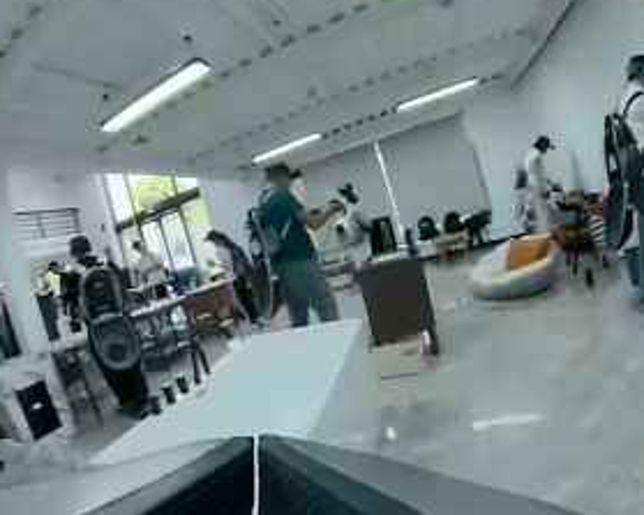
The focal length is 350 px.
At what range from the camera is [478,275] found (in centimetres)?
372.6

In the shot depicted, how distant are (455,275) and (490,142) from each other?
216.8 cm

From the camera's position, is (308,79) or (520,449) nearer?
(520,449)

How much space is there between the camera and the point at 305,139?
16.201 ft

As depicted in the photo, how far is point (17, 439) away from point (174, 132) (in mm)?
3615

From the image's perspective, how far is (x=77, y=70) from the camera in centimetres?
221.1

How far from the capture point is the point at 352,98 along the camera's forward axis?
4.864 meters

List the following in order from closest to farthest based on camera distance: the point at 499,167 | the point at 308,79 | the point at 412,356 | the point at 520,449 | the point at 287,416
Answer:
the point at 287,416 < the point at 520,449 < the point at 412,356 < the point at 308,79 < the point at 499,167

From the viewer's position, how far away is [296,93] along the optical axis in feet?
14.276

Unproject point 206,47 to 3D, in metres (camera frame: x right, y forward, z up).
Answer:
(-0.966, 2.714, 1.877)

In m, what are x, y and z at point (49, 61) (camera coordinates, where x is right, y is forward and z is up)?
(-1.980, 1.935, 1.510)

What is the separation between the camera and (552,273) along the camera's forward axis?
323.4cm

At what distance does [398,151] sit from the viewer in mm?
5234

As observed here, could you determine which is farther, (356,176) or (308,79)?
(356,176)

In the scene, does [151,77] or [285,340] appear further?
[151,77]

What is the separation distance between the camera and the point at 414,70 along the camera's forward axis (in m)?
4.657

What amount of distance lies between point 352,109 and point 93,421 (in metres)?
4.975

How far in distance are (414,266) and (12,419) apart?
328.3cm

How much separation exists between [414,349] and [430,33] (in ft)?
11.743

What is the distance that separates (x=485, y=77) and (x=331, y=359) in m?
5.129

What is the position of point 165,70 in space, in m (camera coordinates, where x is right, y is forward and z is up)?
(-1.397, 2.794, 1.751)

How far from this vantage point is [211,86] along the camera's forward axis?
3.358 meters

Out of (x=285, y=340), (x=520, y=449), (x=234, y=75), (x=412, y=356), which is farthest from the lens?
(x=234, y=75)
